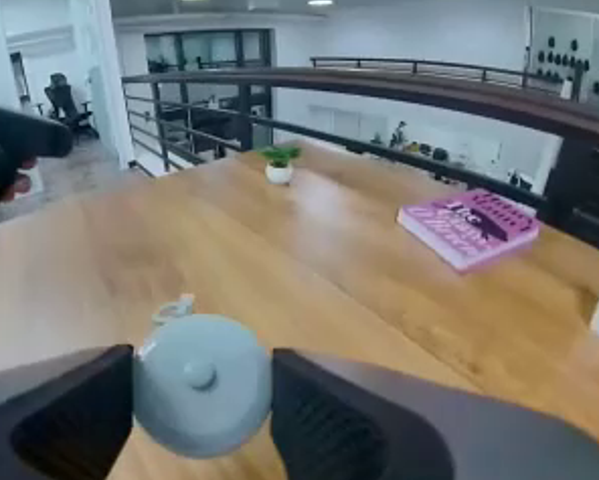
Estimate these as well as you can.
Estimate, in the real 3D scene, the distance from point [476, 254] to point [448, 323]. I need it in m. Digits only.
0.136
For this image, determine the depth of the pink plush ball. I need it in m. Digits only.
pink plush ball not visible
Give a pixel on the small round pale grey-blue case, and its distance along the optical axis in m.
[203, 391], 0.095 meters
